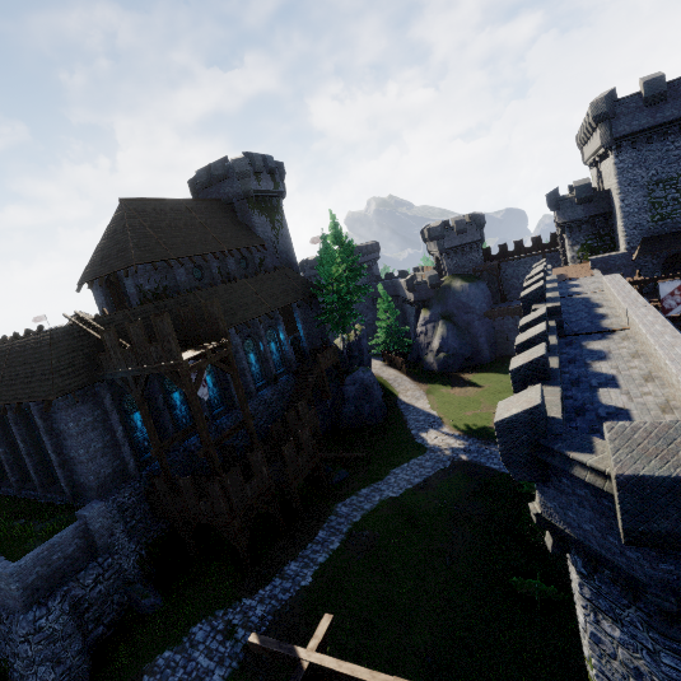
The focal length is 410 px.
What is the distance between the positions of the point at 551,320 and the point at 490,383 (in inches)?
918

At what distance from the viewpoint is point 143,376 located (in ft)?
63.0

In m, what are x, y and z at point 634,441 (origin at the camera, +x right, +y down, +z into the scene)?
(5.93, 2.02, 8.62)

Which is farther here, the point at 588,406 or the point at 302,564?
the point at 302,564

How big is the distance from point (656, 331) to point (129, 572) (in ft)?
84.9

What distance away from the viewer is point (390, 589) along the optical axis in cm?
2000

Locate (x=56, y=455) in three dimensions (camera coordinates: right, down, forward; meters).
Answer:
(-14.89, 5.99, 20.73)

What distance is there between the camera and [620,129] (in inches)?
1325

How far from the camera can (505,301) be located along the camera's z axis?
55.5 meters

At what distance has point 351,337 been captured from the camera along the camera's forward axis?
44.3m

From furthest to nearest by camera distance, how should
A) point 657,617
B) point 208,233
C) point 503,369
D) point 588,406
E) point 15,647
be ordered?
point 503,369 > point 208,233 > point 15,647 > point 588,406 > point 657,617

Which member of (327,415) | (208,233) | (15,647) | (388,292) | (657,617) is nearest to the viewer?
(657,617)

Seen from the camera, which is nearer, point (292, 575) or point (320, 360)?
point (292, 575)

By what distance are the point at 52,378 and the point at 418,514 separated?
21372mm

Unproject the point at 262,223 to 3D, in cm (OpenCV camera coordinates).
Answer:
(-797, -1197, 4089)

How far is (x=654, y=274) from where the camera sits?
35835mm

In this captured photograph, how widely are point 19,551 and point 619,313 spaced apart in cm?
3197

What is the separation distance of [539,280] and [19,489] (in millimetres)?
34088

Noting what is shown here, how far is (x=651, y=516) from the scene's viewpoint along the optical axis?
8212 millimetres

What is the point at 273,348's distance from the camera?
115ft

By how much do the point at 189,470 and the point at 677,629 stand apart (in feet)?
75.8

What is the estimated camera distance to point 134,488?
21.9 metres

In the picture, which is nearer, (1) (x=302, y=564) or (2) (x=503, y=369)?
(1) (x=302, y=564)
